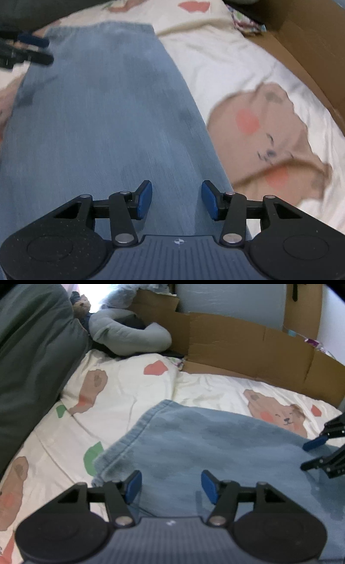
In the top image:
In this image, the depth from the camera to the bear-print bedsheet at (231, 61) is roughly 30.4 centimeters.
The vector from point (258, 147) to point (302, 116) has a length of 12.3 centimeters.
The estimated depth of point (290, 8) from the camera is 35.2 centimeters.
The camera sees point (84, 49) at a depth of 23.3 centimeters.
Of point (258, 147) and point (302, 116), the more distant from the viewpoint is point (302, 116).
